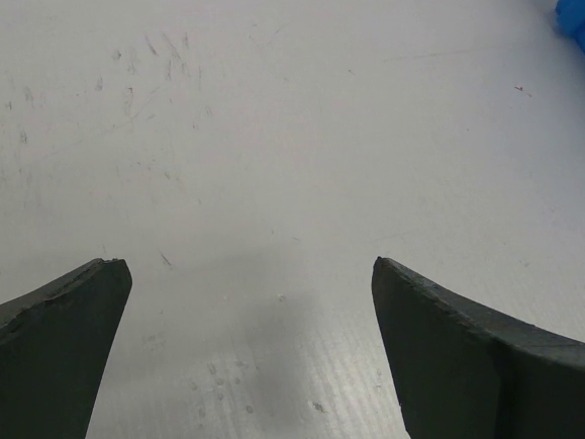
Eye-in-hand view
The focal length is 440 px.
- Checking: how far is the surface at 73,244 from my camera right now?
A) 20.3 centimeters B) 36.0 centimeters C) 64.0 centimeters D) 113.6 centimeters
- A
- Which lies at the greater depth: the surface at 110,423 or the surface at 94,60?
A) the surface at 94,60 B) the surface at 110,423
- A
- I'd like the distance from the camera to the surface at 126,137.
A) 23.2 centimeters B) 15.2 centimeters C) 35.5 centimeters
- A
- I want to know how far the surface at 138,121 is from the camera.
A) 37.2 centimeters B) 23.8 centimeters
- B
